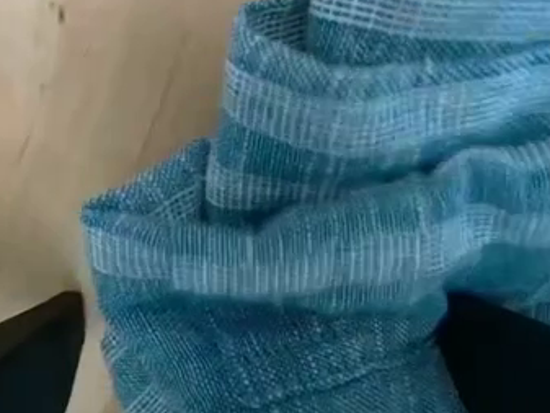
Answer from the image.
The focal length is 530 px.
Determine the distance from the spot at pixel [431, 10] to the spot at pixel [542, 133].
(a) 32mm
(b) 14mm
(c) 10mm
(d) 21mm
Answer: a
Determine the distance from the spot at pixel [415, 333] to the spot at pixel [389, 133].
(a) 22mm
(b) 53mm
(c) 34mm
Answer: c
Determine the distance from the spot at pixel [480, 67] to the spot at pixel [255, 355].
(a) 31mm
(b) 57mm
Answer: b
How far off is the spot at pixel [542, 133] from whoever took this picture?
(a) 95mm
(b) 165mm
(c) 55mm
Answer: a
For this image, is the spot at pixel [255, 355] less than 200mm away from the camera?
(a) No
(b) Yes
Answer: b
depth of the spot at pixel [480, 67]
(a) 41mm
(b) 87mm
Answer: b
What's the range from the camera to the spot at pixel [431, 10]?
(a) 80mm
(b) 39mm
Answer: a
